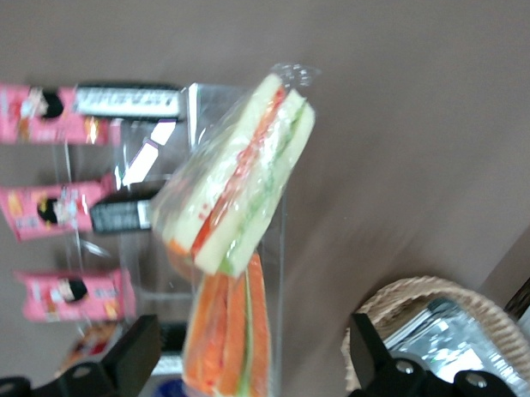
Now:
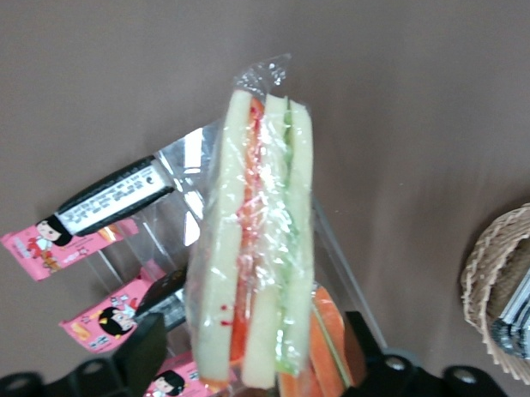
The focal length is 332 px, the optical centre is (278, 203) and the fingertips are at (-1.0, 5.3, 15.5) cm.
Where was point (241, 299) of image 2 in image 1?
[217, 208]
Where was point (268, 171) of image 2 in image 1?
[271, 139]
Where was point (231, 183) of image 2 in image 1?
[242, 132]
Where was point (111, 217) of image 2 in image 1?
[120, 114]
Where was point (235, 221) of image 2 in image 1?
[235, 158]
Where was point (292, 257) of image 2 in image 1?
[261, 201]
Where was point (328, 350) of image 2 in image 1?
[244, 295]
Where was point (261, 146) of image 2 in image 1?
[273, 119]
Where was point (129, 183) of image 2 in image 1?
[151, 94]
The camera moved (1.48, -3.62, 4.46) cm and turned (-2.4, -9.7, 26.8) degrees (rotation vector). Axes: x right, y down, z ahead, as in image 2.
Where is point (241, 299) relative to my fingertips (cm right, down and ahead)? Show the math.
Same point in image 1: (217, 208)
Lens distortion: small
With the camera's turn undone = (217, 208) rotated by (2.4, 9.7, -26.8) degrees = (277, 208)
Shift in y = 208 − 299 = -91 px
Pixels from centre = 208 − 203 = 5 px
Depth = (focal length × move down − pixels from centre × move ahead) ÷ shift = (332 × (-3.62) − 5 × 4.46) ÷ (-91) = (-1201.84 − 22.3) ÷ (-91) = -1224.14 ÷ (-91) = 13.5 cm
Right of the camera = (x − centre x) × depth ÷ focal length = (241 − 278) × 13.5 ÷ 332 = -1.5 cm
Down from the camera = (y − centre y) × depth ÷ focal length = (299 − 203) × 13.5 ÷ 332 = 3.9 cm
From the fingertips = (right, down, depth) − fingertips = (-1.5, 3.9, 13.5) − (-1.0, 5.3, 15.5) = (-0.5, -1.4, -2.0) cm
Between the fingers? maybe
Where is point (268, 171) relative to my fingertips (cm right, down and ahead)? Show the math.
Same point in image 1: (271, 139)
Lens distortion: small
With the camera's turn undone = (271, 139) rotated by (2.4, 9.7, -26.8) degrees = (294, 122)
Shift in y = 122 − 171 = -49 px
Pixels from centre = 122 − 203 = -81 px
Depth = (focal length × move down − pixels from centre × move ahead) ÷ shift = (332 × (-3.62) − (-81) × 4.46) ÷ (-49) = (-1201.84 − (-361.26)) ÷ (-49) = -840.58 ÷ (-49) = 17.2 cm
Right of the camera = (x − centre x) × depth ÷ focal length = (268 − 278) × 17.2 ÷ 332 = -0.5 cm
Down from the camera = (y − centre y) × depth ÷ focal length = (171 − 203) × 17.2 ÷ 332 = -1.7 cm
From the fingertips = (right, down, depth) − fingertips = (-0.5, -1.7, 17.2) − (-1.0, 5.3, 15.5) = (0.5, -7.0, 1.7) cm
Between the fingers? no
